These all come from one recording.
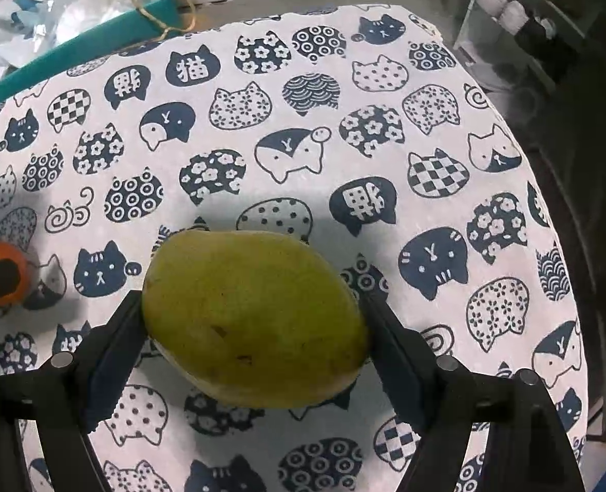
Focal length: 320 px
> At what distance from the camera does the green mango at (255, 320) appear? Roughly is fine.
86 millimeters
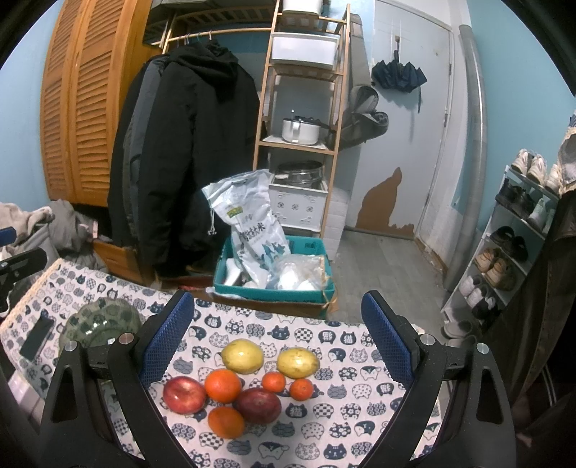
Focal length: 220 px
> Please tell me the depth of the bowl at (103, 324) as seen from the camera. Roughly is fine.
391 millimeters
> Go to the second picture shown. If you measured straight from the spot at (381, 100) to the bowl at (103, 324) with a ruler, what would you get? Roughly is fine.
1831 millimeters
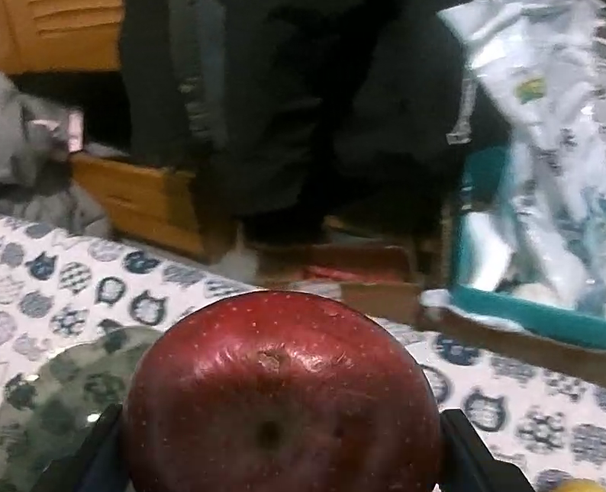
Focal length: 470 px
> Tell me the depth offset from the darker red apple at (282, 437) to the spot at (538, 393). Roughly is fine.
247 millimeters
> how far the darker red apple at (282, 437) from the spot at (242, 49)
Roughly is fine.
463 millimeters
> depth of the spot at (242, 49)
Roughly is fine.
468 millimeters
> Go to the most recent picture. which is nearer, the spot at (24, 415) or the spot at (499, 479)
The spot at (499, 479)
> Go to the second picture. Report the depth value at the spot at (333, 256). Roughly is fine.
1348 millimeters
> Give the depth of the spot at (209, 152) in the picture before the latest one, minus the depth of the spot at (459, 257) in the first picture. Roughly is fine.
468 millimeters
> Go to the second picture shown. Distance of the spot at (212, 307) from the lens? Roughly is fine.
484 millimeters
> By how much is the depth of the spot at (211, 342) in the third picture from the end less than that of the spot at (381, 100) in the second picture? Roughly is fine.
1139 millimeters
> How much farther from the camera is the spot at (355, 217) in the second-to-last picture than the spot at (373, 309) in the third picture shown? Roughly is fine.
981 millimeters
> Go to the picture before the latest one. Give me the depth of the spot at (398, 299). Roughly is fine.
1097 millimeters
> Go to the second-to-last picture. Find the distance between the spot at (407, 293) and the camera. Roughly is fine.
1144 millimeters
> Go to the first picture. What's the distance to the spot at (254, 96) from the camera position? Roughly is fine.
195 millimeters
